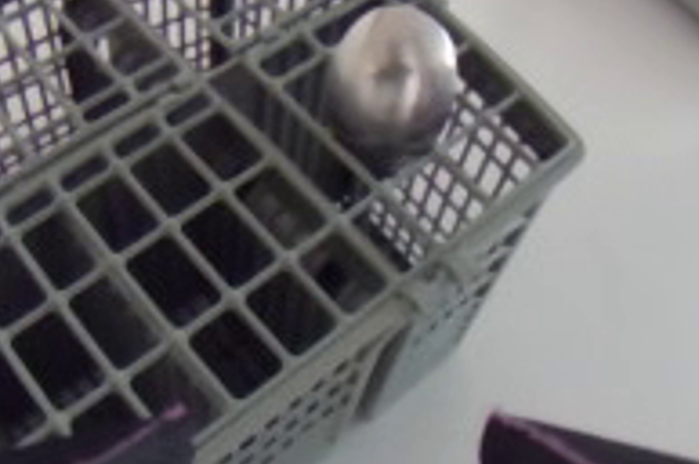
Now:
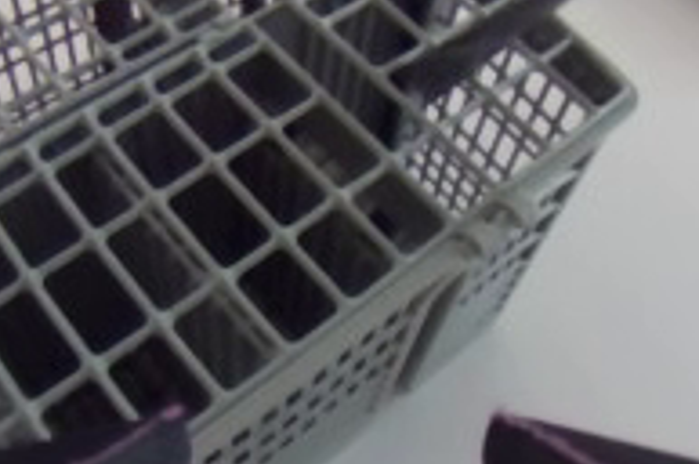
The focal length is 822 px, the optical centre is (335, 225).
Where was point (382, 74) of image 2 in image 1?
[330, 136]
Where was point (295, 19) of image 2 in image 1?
[249, 80]
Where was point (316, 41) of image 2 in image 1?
[271, 102]
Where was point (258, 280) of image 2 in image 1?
[209, 340]
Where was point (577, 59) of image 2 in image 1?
[524, 113]
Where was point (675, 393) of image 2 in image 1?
[631, 416]
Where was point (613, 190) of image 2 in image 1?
[574, 217]
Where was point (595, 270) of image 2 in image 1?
[554, 296]
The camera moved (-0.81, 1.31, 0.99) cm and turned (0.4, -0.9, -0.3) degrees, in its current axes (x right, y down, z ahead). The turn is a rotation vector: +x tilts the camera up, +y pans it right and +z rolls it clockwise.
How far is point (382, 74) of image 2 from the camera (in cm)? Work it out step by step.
Same point in image 1: (330, 136)
Lens distortion: small
Without the rotation = (330, 136) rotated by (-0.4, 0.9, 0.3) degrees = (343, 142)
Parallax in y = 142 - 74 = 68 px
Pixels from centre = 142 - 225 = -83 px
Depth = (focal length * move down - pixels from centre * move ahead) / parallax = (822 * 1.31 - (-83) * 0.99) / 68 = (1076.82 - (-82.17)) / 68 = 1158.99 / 68 = 17.0 cm
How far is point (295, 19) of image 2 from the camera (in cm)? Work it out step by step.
Same point in image 1: (249, 80)
Lens distortion: small
Without the rotation = (249, 80) rotated by (-0.4, 0.9, 0.3) degrees = (263, 86)
Parallax in y = 86 - 19 = 67 px
Pixels from centre = 86 - 225 = -139 px
Depth = (focal length * move down - pixels from centre * move ahead) / parallax = (822 * 1.31 - (-139) * 0.99) / 67 = (1076.82 - (-137.61)) / 67 = 1214.43 / 67 = 18.1 cm
